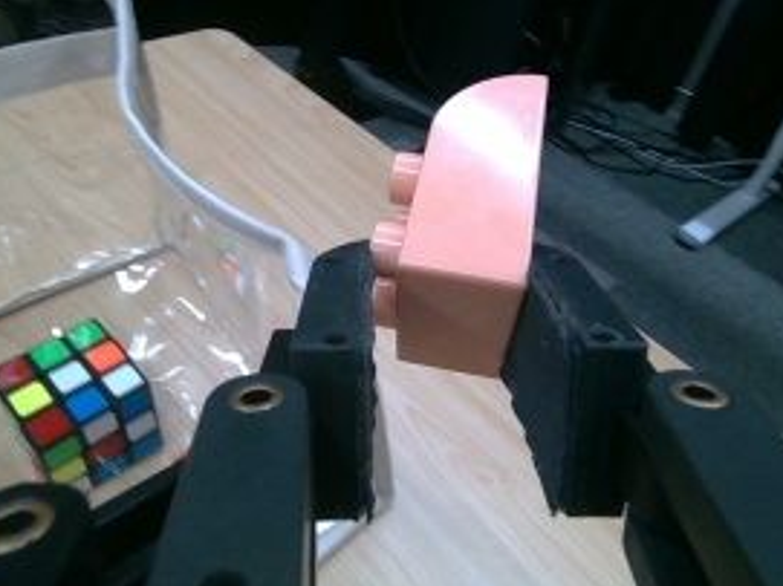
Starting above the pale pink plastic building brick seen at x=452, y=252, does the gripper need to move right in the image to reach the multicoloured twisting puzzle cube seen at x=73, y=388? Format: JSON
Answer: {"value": "no"}
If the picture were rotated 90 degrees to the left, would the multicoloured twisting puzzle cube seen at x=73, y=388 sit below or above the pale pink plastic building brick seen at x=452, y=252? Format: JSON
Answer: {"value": "below"}
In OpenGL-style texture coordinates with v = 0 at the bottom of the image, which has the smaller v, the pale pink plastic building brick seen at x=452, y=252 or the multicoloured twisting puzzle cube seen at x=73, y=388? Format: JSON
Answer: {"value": "the multicoloured twisting puzzle cube"}
